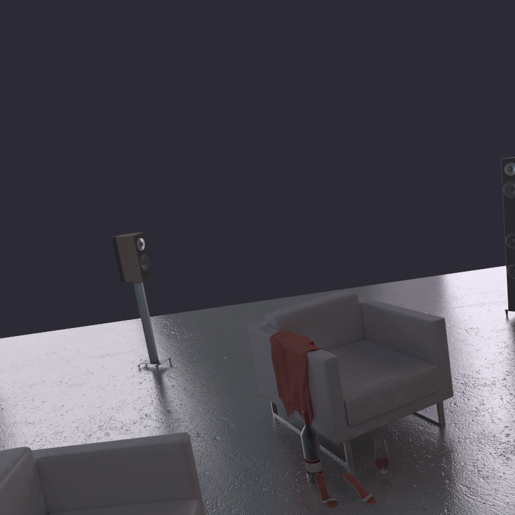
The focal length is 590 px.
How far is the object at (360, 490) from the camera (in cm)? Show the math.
Edges: (343, 473), (373, 504)
Actual size ≈ 24.1 cm
Apparent size = √((373 - 343)² + (504 - 473)²) = 43 px
Distance from the camera = focal length × actual size / apparent size = 590 × 24.1 / 43 = 330.7 cm
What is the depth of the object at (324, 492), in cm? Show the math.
Edges: (315, 474), (333, 508)
Actual size ≈ 21.9 cm
Apparent size = √((333 - 315)² + (508 - 474)²) = 38 px
Distance from the camera = focal length × actual size / apparent size = 590 × 21.9 / 38 = 340.0 cm
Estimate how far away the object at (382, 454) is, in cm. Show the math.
Edges: (381, 435), (383, 478)
Actual size ≈ 25.1 cm
Apparent size = √((383 - 381)² + (478 - 435)²) = 43 px
Distance from the camera = focal length × actual size / apparent size = 590 × 25.1 / 43 = 344.4 cm
